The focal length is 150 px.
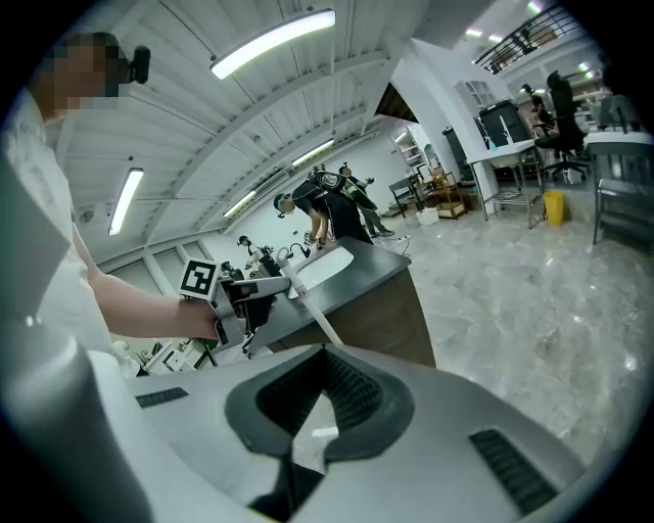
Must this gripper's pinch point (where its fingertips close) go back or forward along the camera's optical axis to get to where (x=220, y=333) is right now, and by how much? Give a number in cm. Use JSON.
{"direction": "forward", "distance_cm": 11.6}

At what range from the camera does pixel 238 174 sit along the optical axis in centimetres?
285.8

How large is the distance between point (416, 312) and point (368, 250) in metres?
0.261

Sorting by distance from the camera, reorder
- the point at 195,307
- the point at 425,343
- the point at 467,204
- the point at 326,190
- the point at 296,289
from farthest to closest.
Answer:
1. the point at 467,204
2. the point at 326,190
3. the point at 425,343
4. the point at 296,289
5. the point at 195,307

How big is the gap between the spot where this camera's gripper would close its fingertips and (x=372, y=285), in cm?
25.7

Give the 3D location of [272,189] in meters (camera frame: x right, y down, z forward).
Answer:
(-1.584, -2.216, 3.977)

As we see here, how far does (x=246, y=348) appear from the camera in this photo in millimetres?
1903

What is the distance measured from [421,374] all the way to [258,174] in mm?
4165

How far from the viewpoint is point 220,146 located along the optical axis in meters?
1.593

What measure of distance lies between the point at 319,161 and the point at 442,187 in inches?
133.36

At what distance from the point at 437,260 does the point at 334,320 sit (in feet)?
4.999

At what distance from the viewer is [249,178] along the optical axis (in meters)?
3.150

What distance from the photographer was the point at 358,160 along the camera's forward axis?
4.014 m

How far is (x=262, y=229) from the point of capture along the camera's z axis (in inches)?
168.86

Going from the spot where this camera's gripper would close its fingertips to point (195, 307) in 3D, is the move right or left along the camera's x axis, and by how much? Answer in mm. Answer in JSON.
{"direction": "left", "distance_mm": 209}

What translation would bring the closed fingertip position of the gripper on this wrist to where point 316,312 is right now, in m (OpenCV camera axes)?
(-0.019, 0.044, 0.220)

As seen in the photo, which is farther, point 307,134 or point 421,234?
point 307,134

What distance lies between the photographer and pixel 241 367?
7.1 centimetres

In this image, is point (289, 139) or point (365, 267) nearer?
point (365, 267)

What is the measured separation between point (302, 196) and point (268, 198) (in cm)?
330.6

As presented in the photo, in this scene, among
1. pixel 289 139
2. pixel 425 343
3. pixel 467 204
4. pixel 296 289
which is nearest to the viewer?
pixel 296 289

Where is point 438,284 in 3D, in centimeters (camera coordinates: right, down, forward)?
(94.4, 14.5, 115.4)

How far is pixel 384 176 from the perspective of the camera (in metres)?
4.092

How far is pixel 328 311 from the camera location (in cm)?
34.5

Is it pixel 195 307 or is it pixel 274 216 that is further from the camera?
pixel 274 216

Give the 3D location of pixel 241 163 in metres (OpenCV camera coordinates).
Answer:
(-1.782, -2.137, 2.594)

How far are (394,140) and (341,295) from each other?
557.2 centimetres
